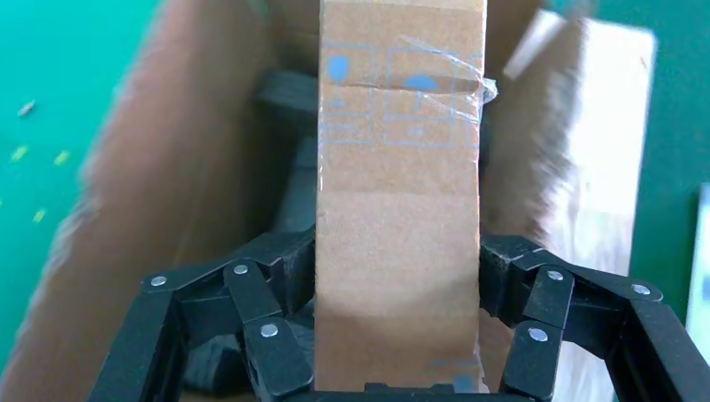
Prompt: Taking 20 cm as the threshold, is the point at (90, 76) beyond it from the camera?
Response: yes

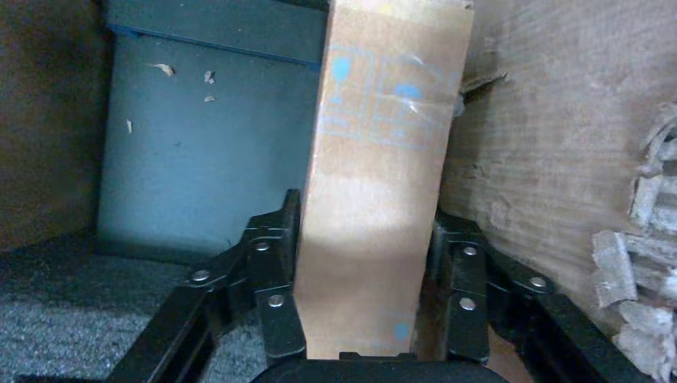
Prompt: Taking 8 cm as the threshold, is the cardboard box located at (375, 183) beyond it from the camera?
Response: yes

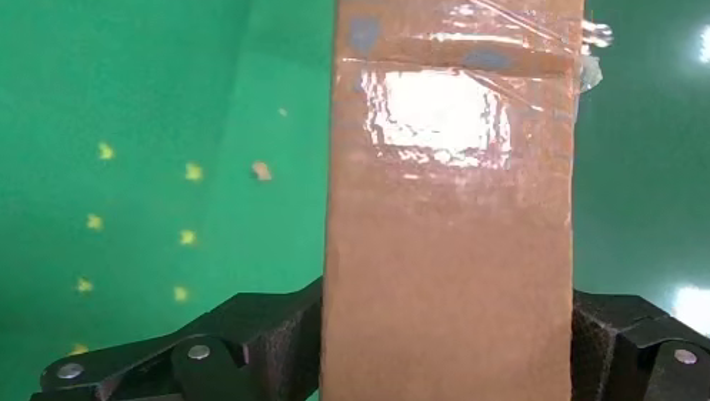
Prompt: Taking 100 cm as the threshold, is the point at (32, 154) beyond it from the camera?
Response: no

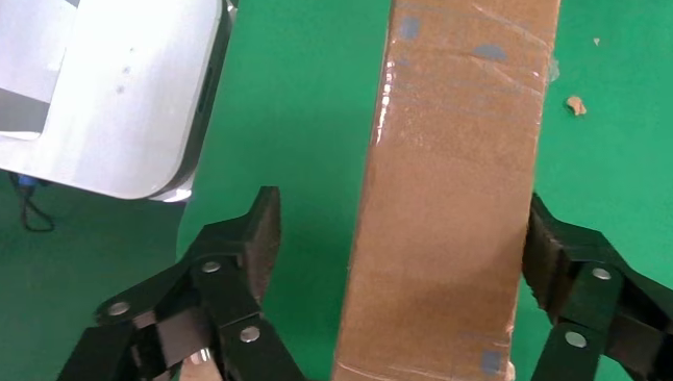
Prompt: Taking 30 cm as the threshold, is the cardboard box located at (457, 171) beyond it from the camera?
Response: no

